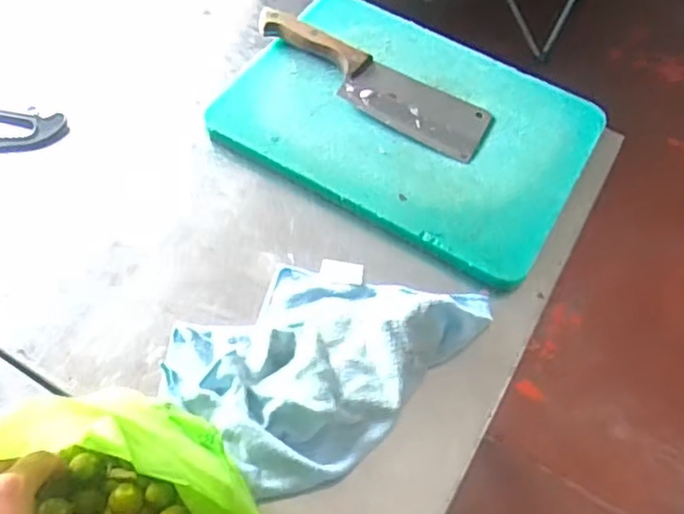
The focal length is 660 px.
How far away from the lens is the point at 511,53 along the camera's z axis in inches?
76.77

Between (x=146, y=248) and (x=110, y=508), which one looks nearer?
(x=110, y=508)

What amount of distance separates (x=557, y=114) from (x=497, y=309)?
265 mm

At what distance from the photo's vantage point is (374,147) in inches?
28.61

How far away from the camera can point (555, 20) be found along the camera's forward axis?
1972 mm

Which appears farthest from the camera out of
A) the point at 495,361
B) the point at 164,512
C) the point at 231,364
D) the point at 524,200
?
the point at 524,200

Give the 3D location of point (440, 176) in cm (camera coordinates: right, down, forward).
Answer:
(10.6, -8.7, 71.7)

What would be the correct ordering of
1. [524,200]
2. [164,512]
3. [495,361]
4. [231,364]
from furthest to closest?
[524,200] → [495,361] → [231,364] → [164,512]

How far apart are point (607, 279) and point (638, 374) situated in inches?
8.67

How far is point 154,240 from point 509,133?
1.340 feet

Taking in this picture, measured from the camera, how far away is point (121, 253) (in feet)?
2.12

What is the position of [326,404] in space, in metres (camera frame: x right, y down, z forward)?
(-0.013, 0.123, 0.555)

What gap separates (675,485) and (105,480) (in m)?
1.32

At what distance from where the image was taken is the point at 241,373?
0.56 metres

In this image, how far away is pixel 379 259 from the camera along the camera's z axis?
2.223ft

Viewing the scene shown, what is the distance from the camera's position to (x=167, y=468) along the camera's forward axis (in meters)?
0.45

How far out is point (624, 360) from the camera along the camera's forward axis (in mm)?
1501

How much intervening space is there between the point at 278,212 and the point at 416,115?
20.0cm

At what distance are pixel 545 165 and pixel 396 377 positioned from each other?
312 mm

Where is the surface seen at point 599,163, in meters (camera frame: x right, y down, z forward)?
(0.294, -0.107, 0.765)

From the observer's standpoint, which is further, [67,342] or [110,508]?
[67,342]

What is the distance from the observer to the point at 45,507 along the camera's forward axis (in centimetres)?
47.6
